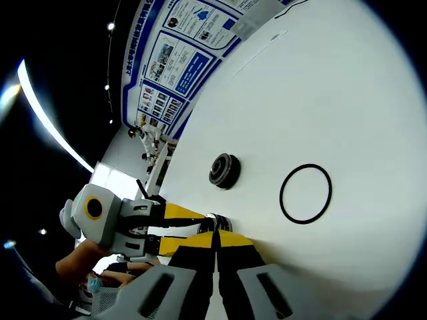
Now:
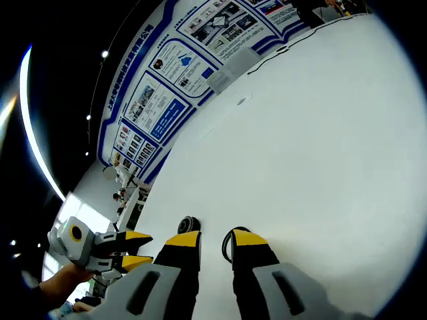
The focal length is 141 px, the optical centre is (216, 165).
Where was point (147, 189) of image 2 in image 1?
[176, 144]
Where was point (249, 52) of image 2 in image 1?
[270, 2]
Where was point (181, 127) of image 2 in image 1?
[207, 80]
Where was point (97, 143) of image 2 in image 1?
[121, 108]
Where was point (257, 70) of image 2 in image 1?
[285, 13]
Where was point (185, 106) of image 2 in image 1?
[209, 58]
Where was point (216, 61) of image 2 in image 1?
[236, 12]
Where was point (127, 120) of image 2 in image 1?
[148, 80]
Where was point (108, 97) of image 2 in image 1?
[124, 63]
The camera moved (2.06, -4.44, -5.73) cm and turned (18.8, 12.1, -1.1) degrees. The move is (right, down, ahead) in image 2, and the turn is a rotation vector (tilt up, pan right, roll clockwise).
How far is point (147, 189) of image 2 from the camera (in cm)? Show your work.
Same point in image 1: (176, 144)
Lens distortion: too large to triangulate
Depth ≈ 205.2 cm
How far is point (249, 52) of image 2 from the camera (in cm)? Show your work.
Same point in image 1: (270, 2)
Lens distortion: too large to triangulate
Depth ≈ 74.7 cm
